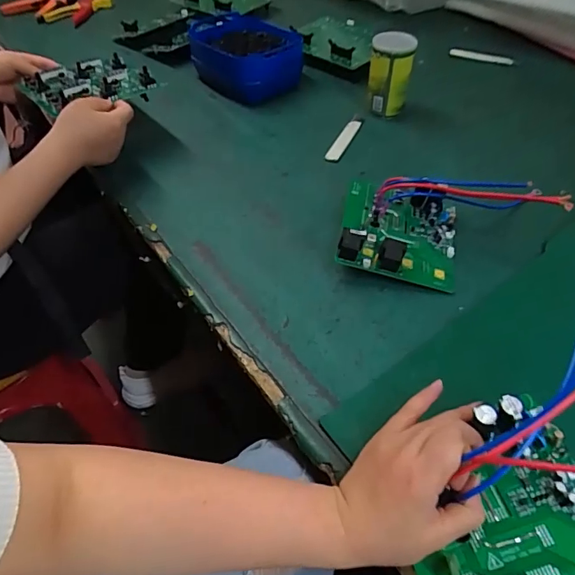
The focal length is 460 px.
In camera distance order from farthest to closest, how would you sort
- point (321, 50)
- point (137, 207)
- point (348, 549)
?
point (321, 50), point (137, 207), point (348, 549)

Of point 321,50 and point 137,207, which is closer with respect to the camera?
point 137,207

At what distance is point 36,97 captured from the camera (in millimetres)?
669

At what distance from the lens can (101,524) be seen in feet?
0.957

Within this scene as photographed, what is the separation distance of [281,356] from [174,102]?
0.580 m

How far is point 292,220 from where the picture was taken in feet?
1.956

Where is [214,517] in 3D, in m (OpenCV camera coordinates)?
(-0.049, 0.156, 0.309)

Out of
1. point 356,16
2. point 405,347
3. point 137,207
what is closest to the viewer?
point 405,347

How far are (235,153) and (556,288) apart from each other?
0.477 m

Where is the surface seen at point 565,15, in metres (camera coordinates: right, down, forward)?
(0.514, -0.503, 0.842)

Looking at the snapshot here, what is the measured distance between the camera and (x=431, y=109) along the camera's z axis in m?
0.749

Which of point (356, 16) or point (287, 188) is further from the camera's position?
point (356, 16)

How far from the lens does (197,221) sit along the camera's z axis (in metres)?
0.603

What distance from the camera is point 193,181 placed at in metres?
0.654

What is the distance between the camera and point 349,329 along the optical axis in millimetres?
487

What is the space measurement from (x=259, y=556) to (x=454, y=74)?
0.846 metres

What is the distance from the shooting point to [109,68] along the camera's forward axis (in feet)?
2.334

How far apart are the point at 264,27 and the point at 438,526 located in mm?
869

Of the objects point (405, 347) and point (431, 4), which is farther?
point (431, 4)

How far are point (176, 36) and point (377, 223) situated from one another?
0.696 meters

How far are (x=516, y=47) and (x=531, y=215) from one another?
1.676 ft

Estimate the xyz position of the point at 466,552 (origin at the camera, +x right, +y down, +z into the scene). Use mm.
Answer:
(128, 189, 326)

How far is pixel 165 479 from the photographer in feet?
1.032
